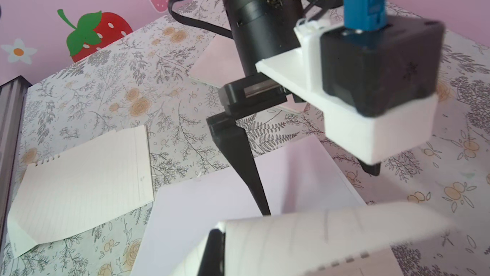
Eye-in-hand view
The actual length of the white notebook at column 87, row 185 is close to 23.0 centimetres.
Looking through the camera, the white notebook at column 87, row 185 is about 36.3 centimetres away.
